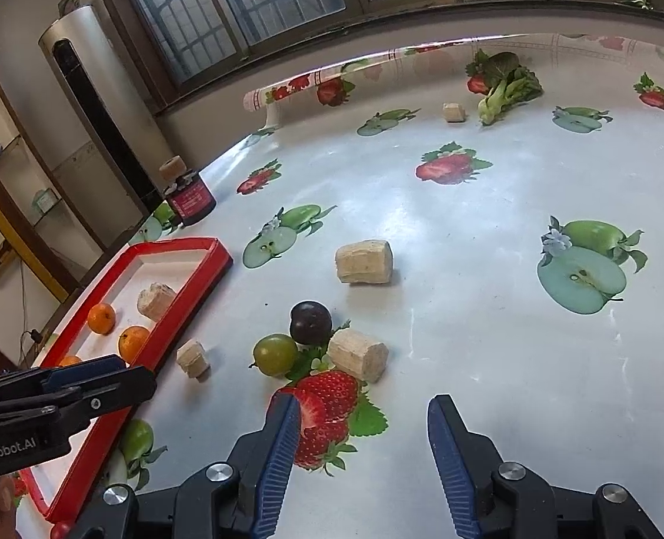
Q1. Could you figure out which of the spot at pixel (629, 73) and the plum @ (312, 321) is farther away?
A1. the spot at pixel (629, 73)

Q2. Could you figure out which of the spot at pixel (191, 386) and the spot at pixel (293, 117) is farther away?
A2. the spot at pixel (293, 117)

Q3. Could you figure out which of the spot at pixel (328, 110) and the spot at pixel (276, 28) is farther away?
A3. the spot at pixel (276, 28)

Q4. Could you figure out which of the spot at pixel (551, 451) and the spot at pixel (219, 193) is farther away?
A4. the spot at pixel (219, 193)

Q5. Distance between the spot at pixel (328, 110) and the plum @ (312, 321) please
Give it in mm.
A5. ~495 mm

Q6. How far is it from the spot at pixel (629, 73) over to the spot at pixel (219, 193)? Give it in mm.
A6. ~646 mm

